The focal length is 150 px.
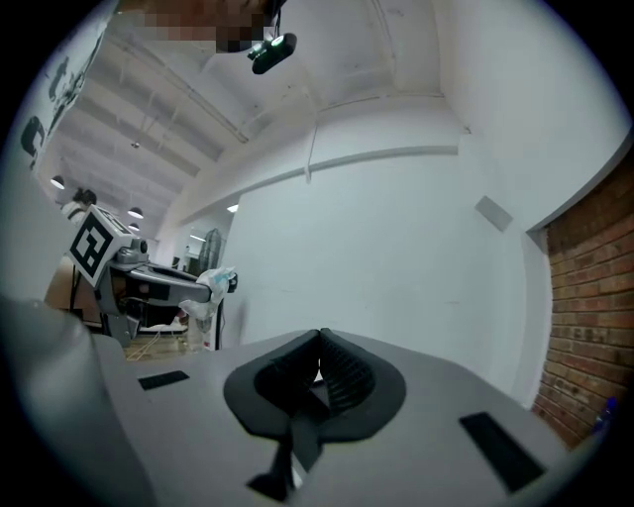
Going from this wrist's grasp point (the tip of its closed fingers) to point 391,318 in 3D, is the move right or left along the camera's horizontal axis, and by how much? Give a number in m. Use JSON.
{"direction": "right", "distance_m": 0.452}

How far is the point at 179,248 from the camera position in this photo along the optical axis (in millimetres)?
3301

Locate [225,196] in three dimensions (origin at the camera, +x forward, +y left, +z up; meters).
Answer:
(2.096, 1.487, 0.869)

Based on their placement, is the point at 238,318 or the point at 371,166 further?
the point at 238,318

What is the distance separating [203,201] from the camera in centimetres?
257.3

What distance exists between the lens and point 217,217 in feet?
9.035

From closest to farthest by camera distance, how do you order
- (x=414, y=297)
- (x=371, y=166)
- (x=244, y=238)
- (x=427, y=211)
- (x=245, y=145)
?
(x=414, y=297)
(x=427, y=211)
(x=371, y=166)
(x=244, y=238)
(x=245, y=145)

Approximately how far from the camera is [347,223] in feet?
3.649

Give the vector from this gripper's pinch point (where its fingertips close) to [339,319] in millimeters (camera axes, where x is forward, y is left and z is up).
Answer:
(836, -148, -407)

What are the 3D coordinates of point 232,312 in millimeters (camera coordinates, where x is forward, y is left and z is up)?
(1409, 920, -664)

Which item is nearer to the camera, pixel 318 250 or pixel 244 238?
pixel 318 250

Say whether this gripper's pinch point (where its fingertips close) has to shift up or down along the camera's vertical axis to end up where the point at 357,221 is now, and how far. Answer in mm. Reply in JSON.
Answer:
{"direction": "up", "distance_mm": 272}

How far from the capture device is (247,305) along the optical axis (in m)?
1.336

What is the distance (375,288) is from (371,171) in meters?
0.945

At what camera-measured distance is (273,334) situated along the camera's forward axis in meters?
1.125

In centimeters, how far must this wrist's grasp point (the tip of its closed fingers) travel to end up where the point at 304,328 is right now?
106.3

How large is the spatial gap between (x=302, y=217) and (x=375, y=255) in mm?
720

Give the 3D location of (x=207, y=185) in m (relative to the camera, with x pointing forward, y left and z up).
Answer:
(2.749, 2.481, 1.460)

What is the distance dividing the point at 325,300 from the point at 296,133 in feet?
7.017

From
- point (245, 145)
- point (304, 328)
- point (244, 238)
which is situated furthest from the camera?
point (245, 145)

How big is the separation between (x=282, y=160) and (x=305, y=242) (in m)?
1.165

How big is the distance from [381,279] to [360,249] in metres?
0.255

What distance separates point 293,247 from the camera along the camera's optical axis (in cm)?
126.9

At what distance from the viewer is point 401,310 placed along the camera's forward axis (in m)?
0.793

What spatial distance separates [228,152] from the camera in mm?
2852

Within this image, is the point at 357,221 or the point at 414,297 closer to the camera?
the point at 414,297

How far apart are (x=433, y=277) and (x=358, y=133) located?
1.488 m
